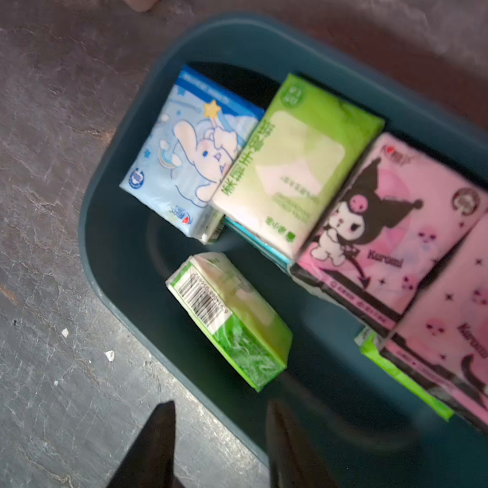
Across and up/down, how far is the box at 93,232 from where the TCP is pointing (centimeters)? Round it.
8cm to the left / 2cm up
